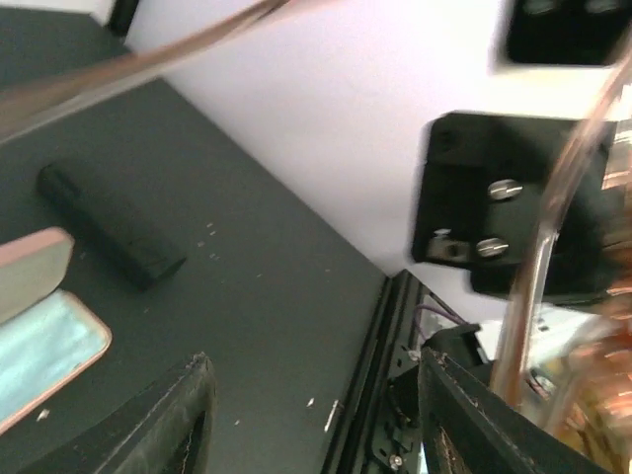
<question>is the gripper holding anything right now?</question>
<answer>No, the gripper fingers are apart with nothing between them.</answer>
<question>I'd like the distance from the camera to point (70, 332).</question>
<answer>326 mm.</answer>
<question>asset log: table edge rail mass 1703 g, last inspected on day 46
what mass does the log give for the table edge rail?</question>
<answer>The log gives the rail's mass as 1703 g.</answer>
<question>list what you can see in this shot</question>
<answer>A dark tabletop with a long black object and an open pinkish case, a rail along the table edge, black gripper fingers, and some blurry black and copper-coloured parts up close.</answer>
<question>So how far away from us is point (345, 416) in this picture?</question>
<answer>457 mm.</answer>
<question>Can you tell me which is farther away, the open pink case @ (39, 316) or the black case @ (109, 224)?</question>
<answer>The black case.</answer>
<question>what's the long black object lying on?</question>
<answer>the dark tabletop</answer>
